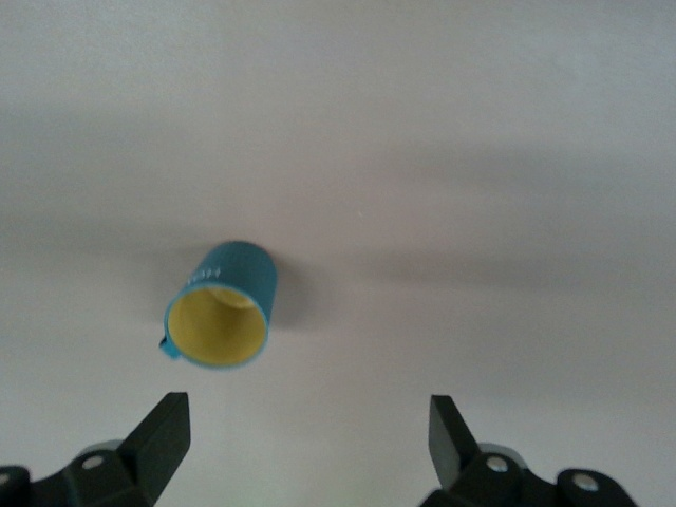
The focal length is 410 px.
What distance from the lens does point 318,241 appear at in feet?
1.295

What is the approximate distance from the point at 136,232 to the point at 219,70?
173 millimetres

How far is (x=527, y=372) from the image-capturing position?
459 millimetres

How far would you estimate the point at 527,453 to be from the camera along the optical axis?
51.2 centimetres

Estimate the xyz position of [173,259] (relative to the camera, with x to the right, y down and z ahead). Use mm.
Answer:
(-165, 4, 404)

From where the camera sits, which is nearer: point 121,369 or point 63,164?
point 63,164

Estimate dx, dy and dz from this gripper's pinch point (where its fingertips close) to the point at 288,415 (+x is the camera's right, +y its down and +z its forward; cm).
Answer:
(-5.1, 13.3, 32.5)

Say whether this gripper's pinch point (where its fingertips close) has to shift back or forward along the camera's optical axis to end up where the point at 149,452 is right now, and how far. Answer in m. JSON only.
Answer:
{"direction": "back", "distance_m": 0.046}

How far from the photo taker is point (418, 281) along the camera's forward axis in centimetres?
41.2

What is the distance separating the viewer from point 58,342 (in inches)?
17.55

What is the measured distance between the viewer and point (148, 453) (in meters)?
0.117

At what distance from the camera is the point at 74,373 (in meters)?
0.463

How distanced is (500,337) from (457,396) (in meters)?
0.091

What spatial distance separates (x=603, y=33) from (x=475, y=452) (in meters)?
0.352

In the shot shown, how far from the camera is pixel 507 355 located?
44.9cm

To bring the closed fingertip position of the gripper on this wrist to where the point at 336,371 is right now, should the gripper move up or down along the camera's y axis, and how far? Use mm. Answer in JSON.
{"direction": "down", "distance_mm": 71}

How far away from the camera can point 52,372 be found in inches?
18.22

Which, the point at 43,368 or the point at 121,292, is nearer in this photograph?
the point at 121,292

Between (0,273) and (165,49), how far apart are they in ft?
0.940

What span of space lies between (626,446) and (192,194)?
0.589 meters

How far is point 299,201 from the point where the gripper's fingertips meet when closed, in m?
0.242

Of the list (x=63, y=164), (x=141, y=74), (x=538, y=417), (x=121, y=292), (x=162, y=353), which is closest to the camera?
(x=141, y=74)

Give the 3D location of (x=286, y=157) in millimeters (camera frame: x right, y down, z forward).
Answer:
(-48, -86, 361)

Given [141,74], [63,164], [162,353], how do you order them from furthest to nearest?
[162,353]
[63,164]
[141,74]

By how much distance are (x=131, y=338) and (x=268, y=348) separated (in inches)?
5.91

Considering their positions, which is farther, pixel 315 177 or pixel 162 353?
pixel 162 353

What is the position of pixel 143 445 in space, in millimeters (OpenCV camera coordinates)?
(-56, 54, 115)
